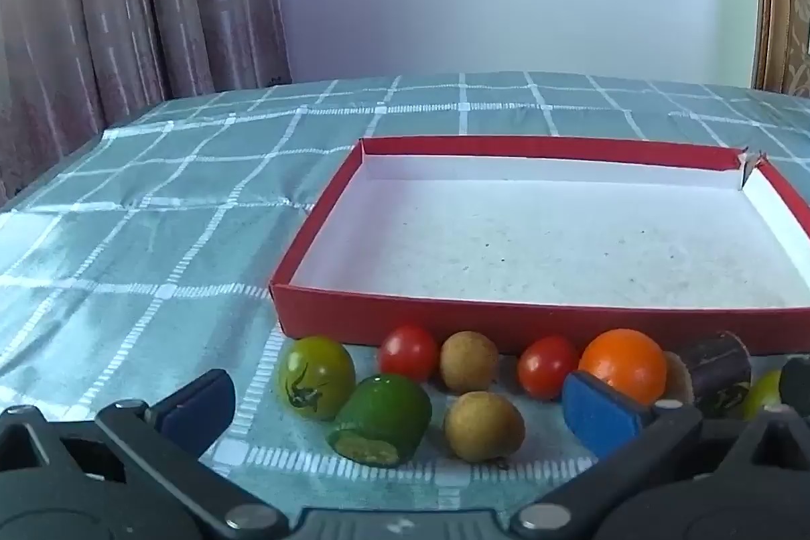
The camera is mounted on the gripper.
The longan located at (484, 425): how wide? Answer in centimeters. 2.9 cm.
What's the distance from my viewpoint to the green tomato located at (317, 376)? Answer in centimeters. 18.9 cm.
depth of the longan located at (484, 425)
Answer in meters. 0.171 m.
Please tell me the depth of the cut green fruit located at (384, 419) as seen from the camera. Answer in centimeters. 17.2 cm.
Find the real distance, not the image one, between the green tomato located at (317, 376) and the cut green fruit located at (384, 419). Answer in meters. 0.034 m.
